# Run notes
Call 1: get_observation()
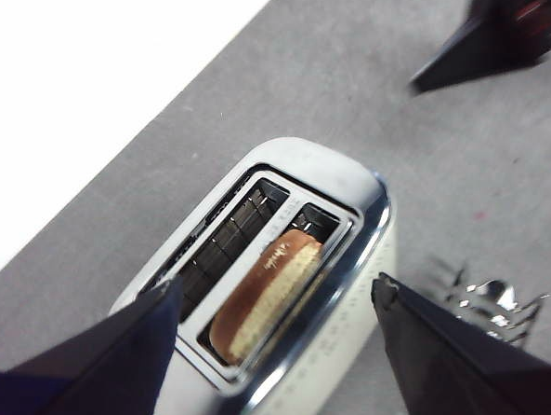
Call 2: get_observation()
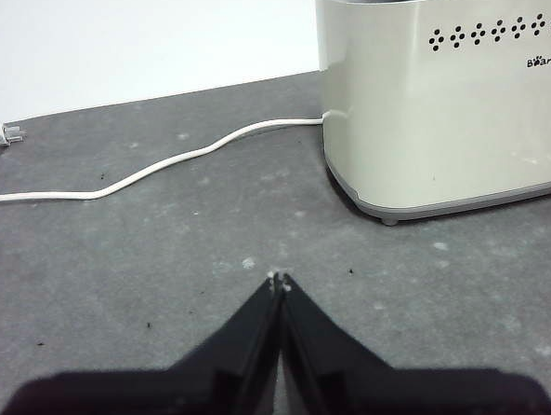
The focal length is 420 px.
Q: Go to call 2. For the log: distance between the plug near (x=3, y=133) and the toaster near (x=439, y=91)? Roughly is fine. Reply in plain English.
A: The straight-line distance between the plug near (x=3, y=133) and the toaster near (x=439, y=91) is 599 mm.
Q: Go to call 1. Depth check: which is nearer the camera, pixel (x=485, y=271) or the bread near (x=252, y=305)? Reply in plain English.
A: Of the bread near (x=252, y=305) and pixel (x=485, y=271), the one nearer the lens is the bread near (x=252, y=305).
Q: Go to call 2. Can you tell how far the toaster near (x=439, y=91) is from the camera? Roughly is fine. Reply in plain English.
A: The range from the camera to the toaster near (x=439, y=91) is 271 mm.
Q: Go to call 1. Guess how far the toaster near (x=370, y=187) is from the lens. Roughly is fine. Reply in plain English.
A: The toaster near (x=370, y=187) has a depth from the camera of 349 mm.
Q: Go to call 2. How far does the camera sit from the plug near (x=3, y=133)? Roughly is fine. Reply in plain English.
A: Seen from the camera, the plug near (x=3, y=133) lies at a depth of 608 mm.
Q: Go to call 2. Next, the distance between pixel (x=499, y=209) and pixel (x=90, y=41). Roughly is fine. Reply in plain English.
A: As the crow flies, pixel (x=499, y=209) to pixel (x=90, y=41) is 626 mm.
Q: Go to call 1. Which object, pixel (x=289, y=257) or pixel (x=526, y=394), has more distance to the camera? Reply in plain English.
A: Of pixel (x=289, y=257) and pixel (x=526, y=394), the one farther from the camera is pixel (x=289, y=257).
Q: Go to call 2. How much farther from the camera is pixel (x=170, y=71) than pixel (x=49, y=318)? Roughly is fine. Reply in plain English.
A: Pixel (x=170, y=71) is more remote from the camera than pixel (x=49, y=318) by 409 mm.
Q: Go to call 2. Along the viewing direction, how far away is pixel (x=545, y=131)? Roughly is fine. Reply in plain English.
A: In camera coordinates, pixel (x=545, y=131) has a depth of 300 mm.
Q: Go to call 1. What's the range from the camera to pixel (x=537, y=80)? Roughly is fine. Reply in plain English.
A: The depth of pixel (x=537, y=80) is 576 mm.
